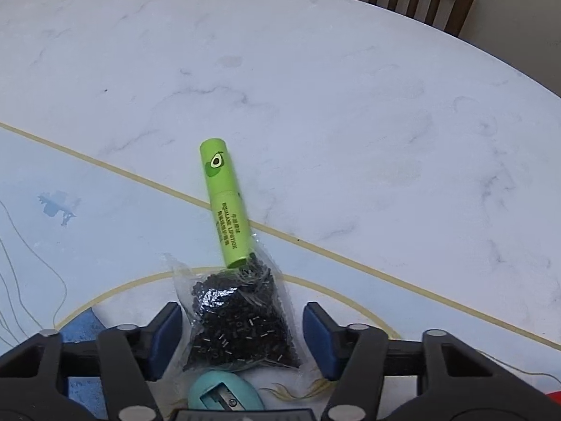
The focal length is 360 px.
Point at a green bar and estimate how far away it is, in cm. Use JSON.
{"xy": [226, 200], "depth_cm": 19.0}
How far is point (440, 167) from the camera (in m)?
0.217
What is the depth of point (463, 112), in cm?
24.3
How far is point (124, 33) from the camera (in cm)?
30.6
